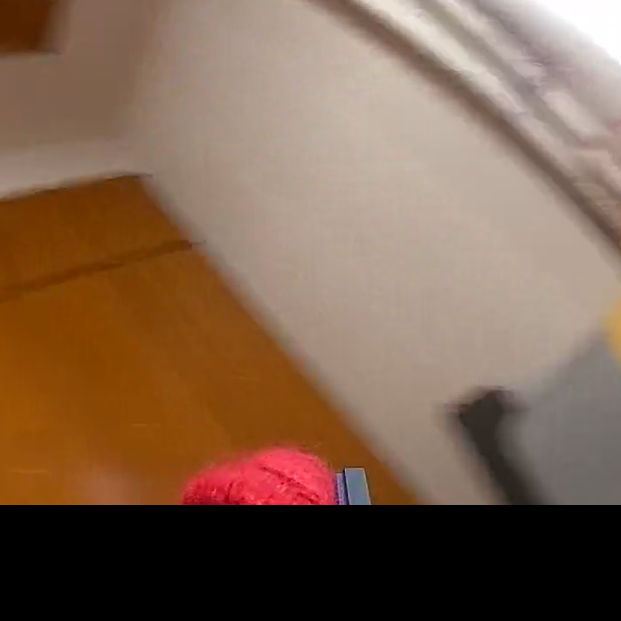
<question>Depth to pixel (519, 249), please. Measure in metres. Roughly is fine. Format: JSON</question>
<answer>{"result_m": 1.3}</answer>
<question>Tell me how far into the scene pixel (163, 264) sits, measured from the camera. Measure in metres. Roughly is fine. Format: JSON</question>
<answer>{"result_m": 1.9}</answer>
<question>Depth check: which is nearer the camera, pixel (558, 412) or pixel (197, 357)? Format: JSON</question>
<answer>{"result": "pixel (558, 412)"}</answer>
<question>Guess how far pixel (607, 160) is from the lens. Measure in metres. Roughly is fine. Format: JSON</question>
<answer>{"result_m": 1.0}</answer>
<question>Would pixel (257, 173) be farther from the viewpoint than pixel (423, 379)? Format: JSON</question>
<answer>{"result": true}</answer>
